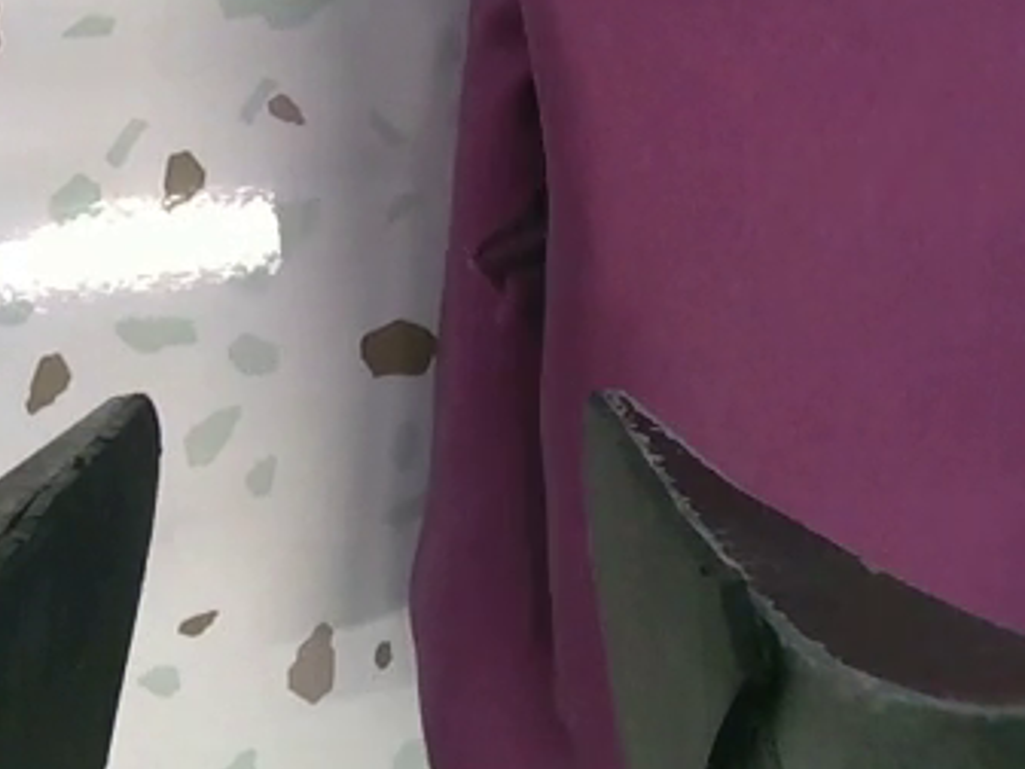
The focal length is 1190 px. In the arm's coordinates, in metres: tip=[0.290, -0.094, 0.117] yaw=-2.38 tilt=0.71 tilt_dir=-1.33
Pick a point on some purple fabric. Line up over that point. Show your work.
Purple fabric: at (950, 154)
Spot straight below the gripper: (186, 216)
Offset right in the picture: about 0.138 m
Offset up in the picture: about 0.015 m
Picture right, in the arm's axes = (cos(yaw), sin(yaw)) = (cos(-2.38), sin(-2.38)) = (-0.724, -0.690)
Picture up, in the arm's axes = (-sin(yaw), cos(yaw)) = (0.690, -0.724)
Move = offset right * picture right + offset up * picture up = 0.138 * (-0.724, -0.690) + 0.015 * (0.690, -0.724) = (-0.090, -0.106) m
Target = tip + move = (0.290, -0.094) + (-0.090, -0.106) = (0.200, -0.200) m
Length of the move = sqrt((-0.090)^2 + (-0.106)^2) = 0.139 m
Lined up already (within 0.02 m)? 0.139 >= 0.02, so no
